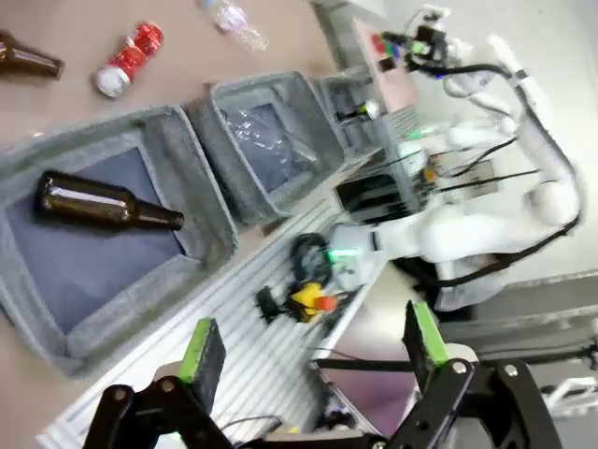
Question: From the camera, how far is the red can @ (x=130, y=60)?
Answer: 382 millimetres

Question: Taking 900 millimetres as the threshold, is the spot at pixel (x=170, y=266) beyond it from the camera? Reply YES or NO.
Answer: NO

Question: In this image, is the spot at pixel (x=523, y=283) over 6000 millimetres away from the camera? Reply YES or NO.
Answer: NO

Question: The spot at pixel (x=46, y=60) and the spot at pixel (x=41, y=377): distance?
Answer: 364 millimetres

